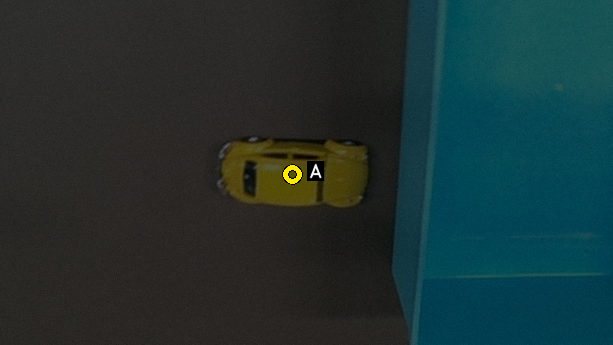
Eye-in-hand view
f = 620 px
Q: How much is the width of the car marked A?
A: Something like 4.7 cm.
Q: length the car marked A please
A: I make the car marked A about 10.8 cm.
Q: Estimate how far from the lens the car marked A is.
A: 43.5 cm.
